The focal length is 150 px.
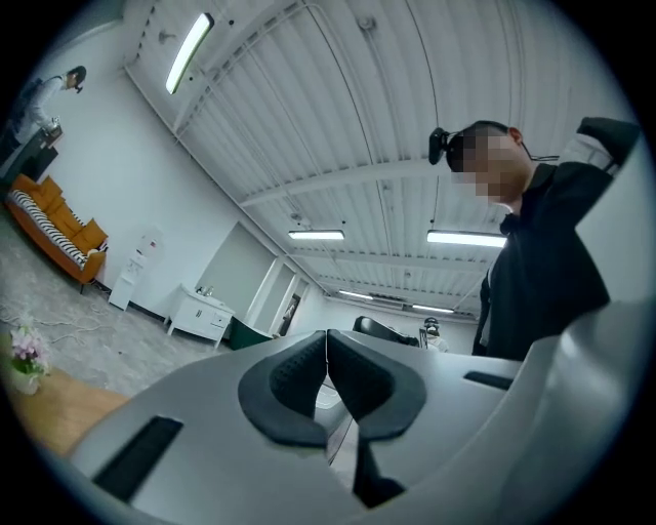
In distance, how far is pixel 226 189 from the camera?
2.570 m

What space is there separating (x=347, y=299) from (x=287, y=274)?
2212 millimetres

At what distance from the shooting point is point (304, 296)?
5155 millimetres

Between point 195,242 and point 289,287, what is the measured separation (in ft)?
9.727

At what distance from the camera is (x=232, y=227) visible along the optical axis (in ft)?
9.906

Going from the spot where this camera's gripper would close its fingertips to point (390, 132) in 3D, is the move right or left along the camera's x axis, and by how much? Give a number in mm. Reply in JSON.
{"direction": "right", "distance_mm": 622}

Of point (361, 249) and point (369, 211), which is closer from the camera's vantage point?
point (369, 211)

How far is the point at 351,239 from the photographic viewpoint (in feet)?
9.888

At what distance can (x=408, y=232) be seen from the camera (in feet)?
7.501

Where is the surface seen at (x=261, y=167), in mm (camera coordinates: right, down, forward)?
(-994, -1371, 2128)

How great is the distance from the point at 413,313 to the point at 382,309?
95.7 centimetres

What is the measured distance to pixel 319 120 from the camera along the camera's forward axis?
132.6 centimetres

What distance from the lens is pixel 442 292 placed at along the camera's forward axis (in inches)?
140.25

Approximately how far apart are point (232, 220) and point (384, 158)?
10.109ft

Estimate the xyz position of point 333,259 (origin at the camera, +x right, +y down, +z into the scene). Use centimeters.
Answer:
(18.7, 10.6, 359.7)

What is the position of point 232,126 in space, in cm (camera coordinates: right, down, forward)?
(-129.1, -178.3, 156.9)

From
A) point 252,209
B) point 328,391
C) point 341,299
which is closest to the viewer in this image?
point 328,391

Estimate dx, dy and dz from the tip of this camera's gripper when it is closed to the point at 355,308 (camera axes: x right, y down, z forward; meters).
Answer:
(0.983, 1.721, 4.874)

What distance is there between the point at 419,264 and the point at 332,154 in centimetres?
240.6

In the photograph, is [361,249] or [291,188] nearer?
[291,188]

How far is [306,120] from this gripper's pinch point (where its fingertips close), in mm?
1975

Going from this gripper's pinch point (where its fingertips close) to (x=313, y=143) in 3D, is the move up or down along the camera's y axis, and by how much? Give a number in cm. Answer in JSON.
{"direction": "up", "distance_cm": 137.7}

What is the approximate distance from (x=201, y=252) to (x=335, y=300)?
169.53 inches

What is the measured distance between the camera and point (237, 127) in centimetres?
157.6

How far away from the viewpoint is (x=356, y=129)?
4.285 ft

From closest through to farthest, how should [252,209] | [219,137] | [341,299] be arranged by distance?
[219,137] → [252,209] → [341,299]

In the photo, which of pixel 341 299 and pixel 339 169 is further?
pixel 341 299
